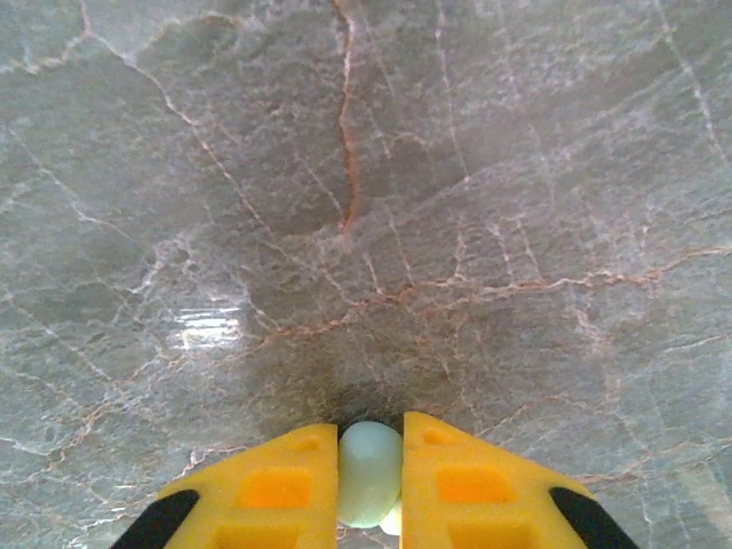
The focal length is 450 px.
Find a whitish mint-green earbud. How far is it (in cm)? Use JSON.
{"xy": [368, 471], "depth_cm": 8.2}
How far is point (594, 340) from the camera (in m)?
0.09
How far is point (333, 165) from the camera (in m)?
0.07
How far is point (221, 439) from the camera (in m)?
0.09
